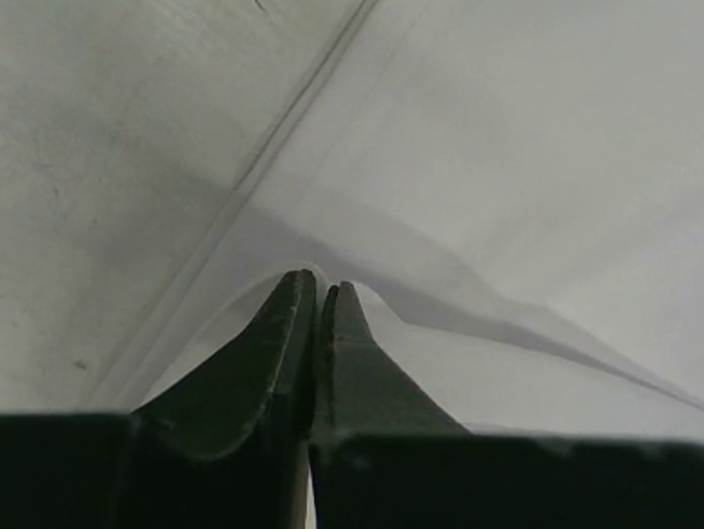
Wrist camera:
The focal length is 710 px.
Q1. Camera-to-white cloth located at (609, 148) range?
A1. About 20.9 centimetres from the camera.

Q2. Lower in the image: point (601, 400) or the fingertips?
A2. Point (601, 400) is lower in the image.

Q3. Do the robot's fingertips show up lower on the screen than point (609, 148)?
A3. Yes.

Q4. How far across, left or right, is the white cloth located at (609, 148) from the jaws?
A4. 8.3 centimetres right, approximately.

